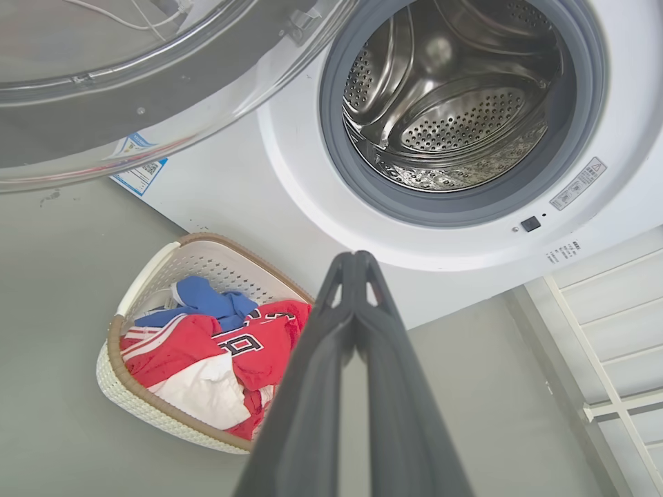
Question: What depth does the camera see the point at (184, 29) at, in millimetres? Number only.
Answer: 249

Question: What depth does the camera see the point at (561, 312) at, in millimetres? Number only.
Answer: 1765

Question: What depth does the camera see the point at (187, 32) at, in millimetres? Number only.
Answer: 254

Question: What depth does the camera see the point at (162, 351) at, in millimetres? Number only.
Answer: 429

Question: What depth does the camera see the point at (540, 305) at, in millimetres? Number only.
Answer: 1815

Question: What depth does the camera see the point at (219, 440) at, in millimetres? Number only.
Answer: 397

